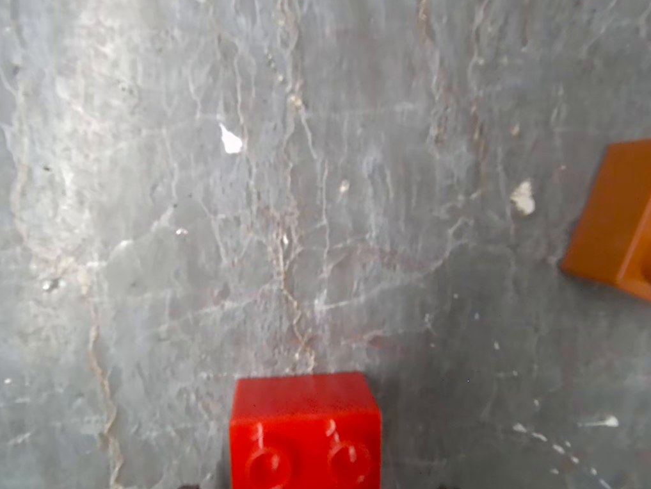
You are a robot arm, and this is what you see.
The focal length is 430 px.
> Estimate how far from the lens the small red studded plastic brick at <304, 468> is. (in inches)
3.4
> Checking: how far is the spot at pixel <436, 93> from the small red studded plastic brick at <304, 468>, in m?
0.082
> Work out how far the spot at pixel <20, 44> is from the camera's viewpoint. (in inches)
3.6
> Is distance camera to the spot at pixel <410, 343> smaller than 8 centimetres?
nope
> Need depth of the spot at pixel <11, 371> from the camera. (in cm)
9.8
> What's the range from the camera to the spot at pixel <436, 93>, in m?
0.102
